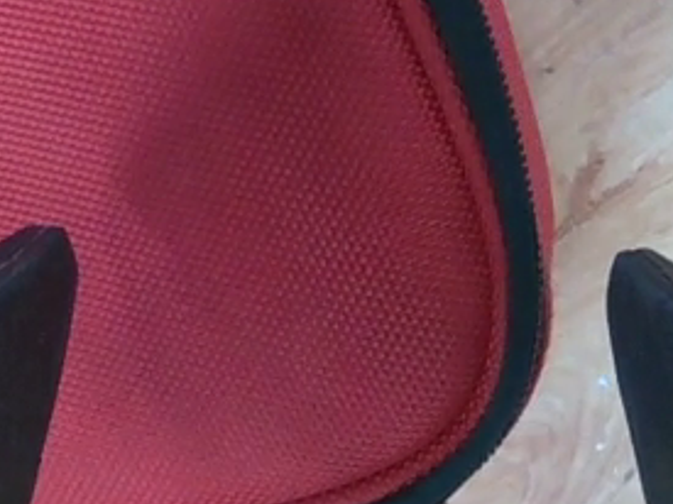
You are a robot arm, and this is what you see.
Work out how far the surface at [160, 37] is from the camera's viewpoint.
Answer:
158 mm
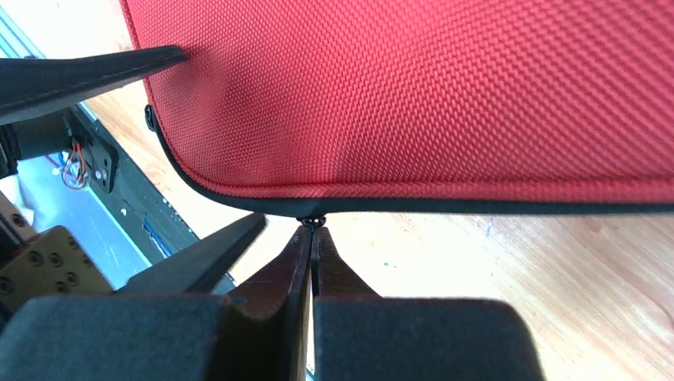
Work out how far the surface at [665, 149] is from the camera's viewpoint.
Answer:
85 mm
